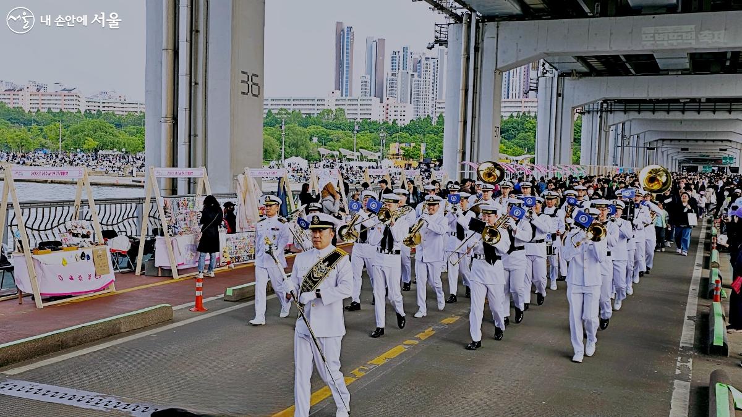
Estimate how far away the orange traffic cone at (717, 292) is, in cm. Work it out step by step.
Endpoints: (717, 279), (716, 302)
True size ≈ 40.0 cm
Apparent size = √((717 - 716)² + (302 - 279)²) = 23 px
Focal length ≈ 690 px
Depth = focal length × true size / apparent size = 690 × 40.0 / 23 = 1200.0 cm
